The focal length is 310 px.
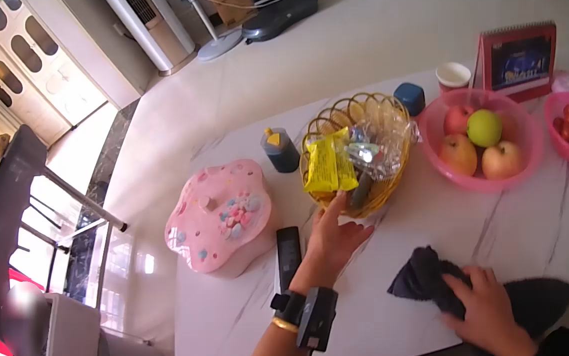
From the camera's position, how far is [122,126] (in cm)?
216.4

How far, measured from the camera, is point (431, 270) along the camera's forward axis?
38.7 centimetres

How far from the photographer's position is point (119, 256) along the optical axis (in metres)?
4.072

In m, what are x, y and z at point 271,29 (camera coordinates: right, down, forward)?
(-0.100, -0.993, 1.889)

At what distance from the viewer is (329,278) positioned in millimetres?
362

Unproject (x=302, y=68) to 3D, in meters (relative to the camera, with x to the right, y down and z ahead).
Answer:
(0.109, -0.711, 1.904)

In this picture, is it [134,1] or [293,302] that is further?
[134,1]

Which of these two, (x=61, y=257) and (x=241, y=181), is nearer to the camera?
(x=241, y=181)

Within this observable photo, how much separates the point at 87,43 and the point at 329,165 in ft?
7.155

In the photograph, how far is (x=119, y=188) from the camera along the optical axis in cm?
165.1

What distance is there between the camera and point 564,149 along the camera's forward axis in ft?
1.299

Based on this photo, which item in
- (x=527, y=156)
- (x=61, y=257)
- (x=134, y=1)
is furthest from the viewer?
(x=134, y=1)

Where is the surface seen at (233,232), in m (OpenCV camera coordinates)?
(-0.086, 0.090, 0.505)

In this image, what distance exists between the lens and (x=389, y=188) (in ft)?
1.478

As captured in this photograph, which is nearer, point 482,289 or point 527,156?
point 482,289

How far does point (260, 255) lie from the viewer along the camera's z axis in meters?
0.553

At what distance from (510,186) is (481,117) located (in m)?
0.140

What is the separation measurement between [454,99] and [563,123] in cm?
24.1

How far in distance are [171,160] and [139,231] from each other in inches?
18.55

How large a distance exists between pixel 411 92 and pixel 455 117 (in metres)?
0.092

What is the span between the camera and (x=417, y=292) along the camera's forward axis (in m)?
0.397

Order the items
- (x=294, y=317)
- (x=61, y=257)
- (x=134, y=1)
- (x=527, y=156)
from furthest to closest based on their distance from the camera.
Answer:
1. (x=134, y=1)
2. (x=61, y=257)
3. (x=527, y=156)
4. (x=294, y=317)

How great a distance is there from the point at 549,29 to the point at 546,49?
4.8cm
